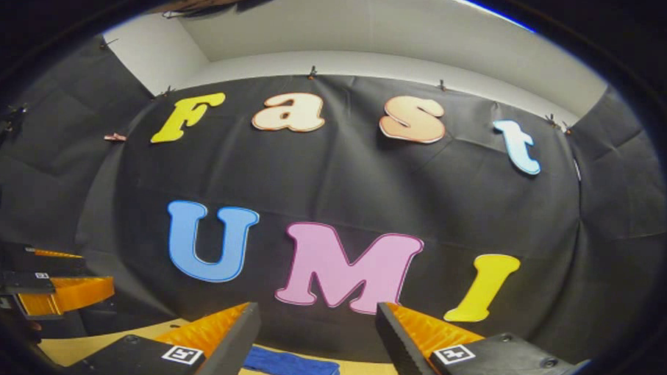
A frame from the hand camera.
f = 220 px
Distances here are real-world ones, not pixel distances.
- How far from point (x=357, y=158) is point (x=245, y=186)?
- 34.4 centimetres.
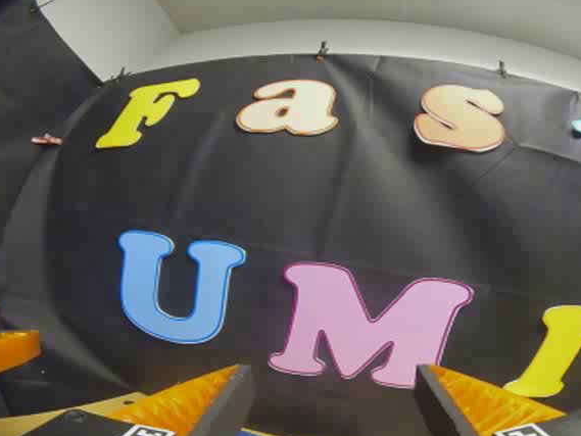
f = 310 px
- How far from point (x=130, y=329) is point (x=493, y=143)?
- 101.0 centimetres.
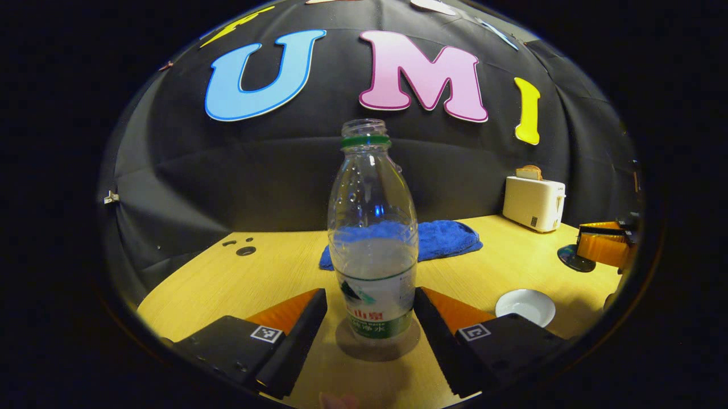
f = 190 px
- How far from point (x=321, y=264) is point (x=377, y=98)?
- 38.3 centimetres.
